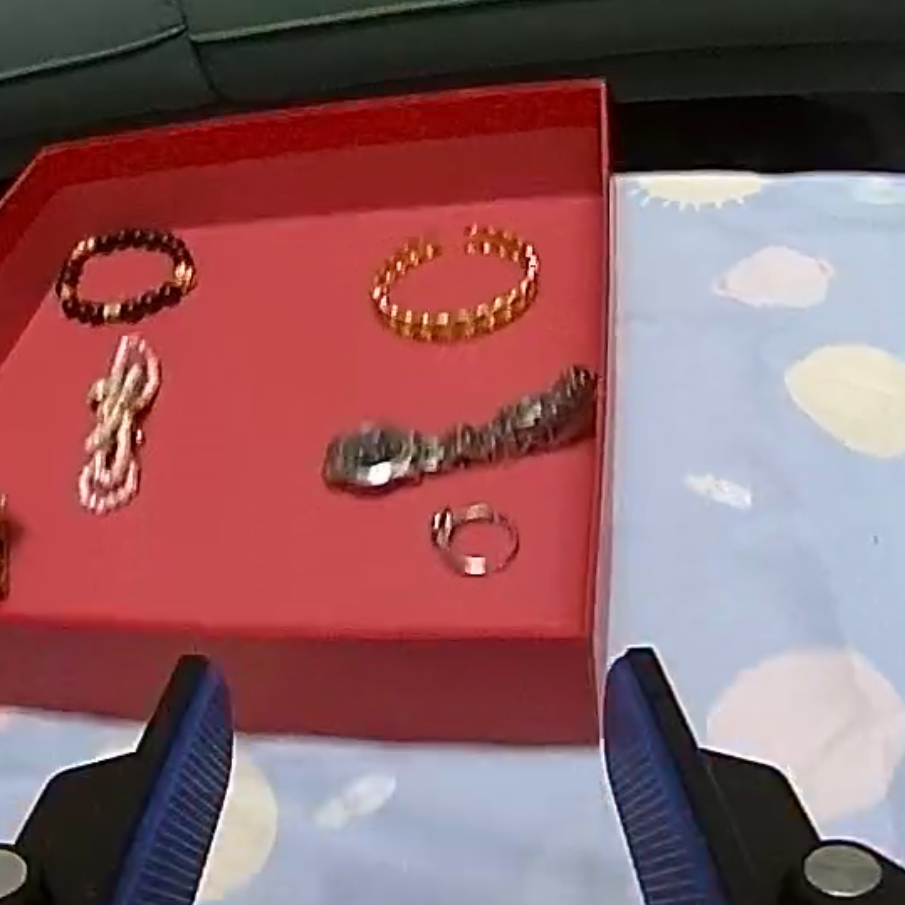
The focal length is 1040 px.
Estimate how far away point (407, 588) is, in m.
0.270
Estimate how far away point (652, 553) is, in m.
0.262
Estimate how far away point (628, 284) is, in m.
0.345
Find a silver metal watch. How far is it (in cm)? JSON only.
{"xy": [378, 455], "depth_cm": 29.9}
